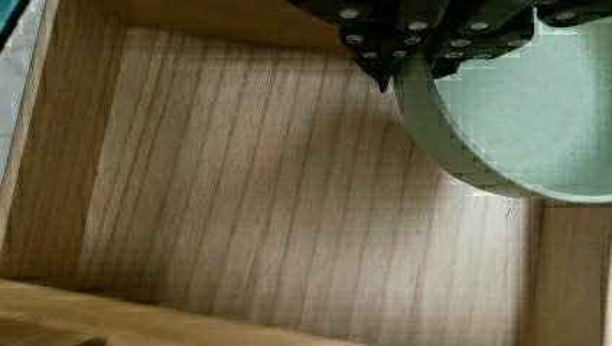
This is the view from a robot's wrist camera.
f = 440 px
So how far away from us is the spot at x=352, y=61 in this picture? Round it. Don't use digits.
Thirty-four centimetres.

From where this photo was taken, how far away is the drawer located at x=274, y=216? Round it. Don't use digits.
Thirty-three centimetres.

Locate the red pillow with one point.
Not in the image.

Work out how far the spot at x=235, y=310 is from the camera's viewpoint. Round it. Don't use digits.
Thirty-three centimetres.

